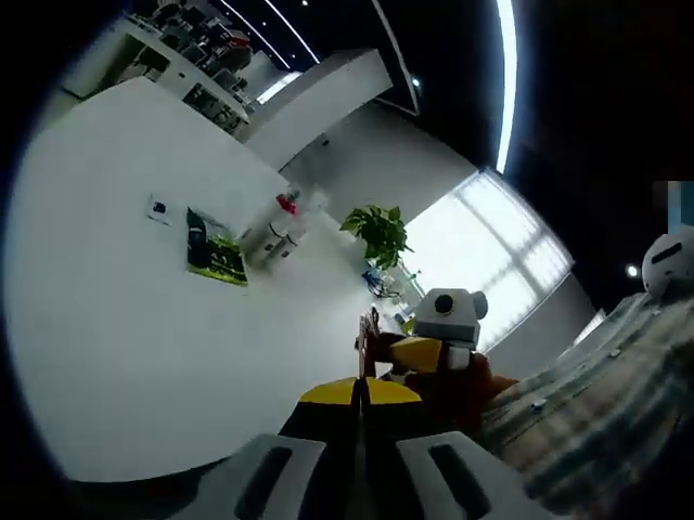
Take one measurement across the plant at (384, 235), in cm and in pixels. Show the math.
Actual size ≈ 32.1 cm
Edges: (362, 209), (399, 253)
Apparent size = √((399 - 362)² + (253 - 209)²) = 57 px
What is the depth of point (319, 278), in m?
0.656
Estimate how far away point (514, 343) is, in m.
2.010
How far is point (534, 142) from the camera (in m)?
1.605
